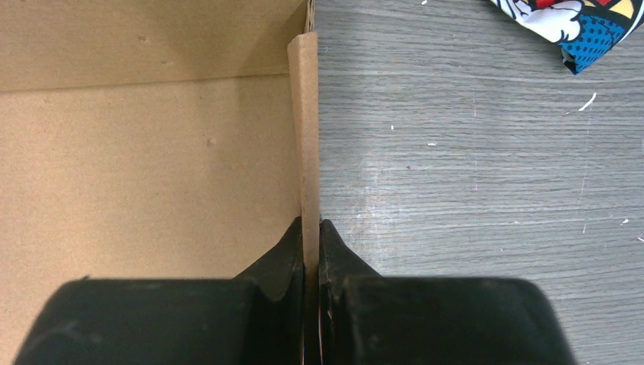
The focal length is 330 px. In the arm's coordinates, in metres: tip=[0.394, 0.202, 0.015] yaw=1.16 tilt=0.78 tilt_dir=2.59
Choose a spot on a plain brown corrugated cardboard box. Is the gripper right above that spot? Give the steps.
Plain brown corrugated cardboard box: pixel (155, 103)
Going straight down, the gripper lands at: (310, 224)
Gap right in the picture: about -0.065 m
Gap up in the picture: about 0.054 m
Picture right, in the arm's axes = (cos(yaw), sin(yaw)) = (cos(1.16), sin(1.16)) = (0.399, 0.917)
Picture up, in the arm's axes = (-sin(yaw), cos(yaw)) = (-0.917, 0.399)
Move = gap right * picture right + gap up * picture up = -0.065 * (0.399, 0.917) + 0.054 * (-0.917, 0.399) = (-0.075, -0.038) m
Goal = tip + move = (0.394, 0.202) + (-0.075, -0.038) = (0.319, 0.164) m
Length of the move = sqrt((-0.075)^2 + (-0.038)^2) = 0.084 m
Lined up (within 0.02 m)? 0.084 >= 0.02, so no
